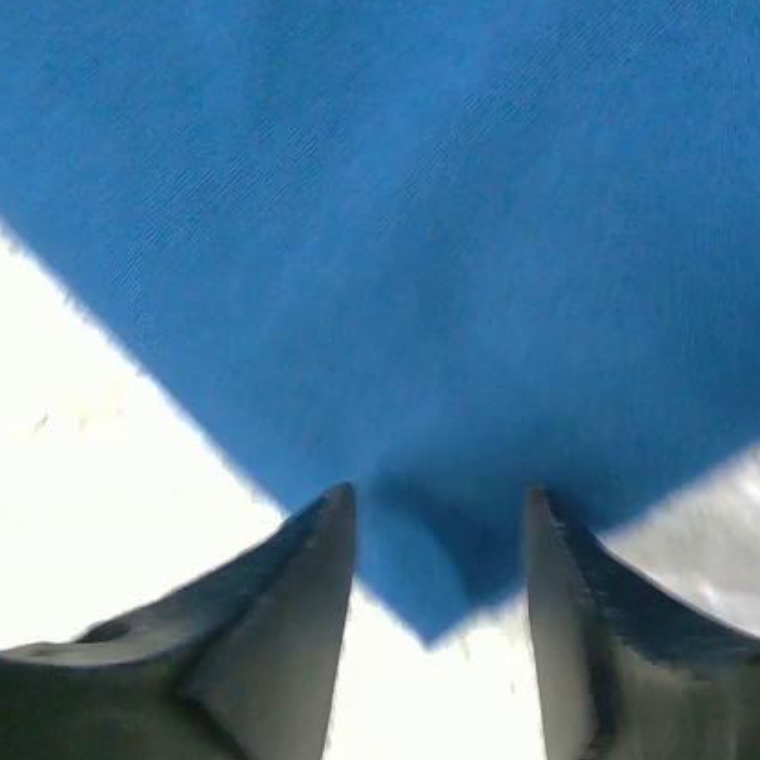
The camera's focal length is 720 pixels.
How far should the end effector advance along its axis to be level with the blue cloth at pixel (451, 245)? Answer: 0.041 m
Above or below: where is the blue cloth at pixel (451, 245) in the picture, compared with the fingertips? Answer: above
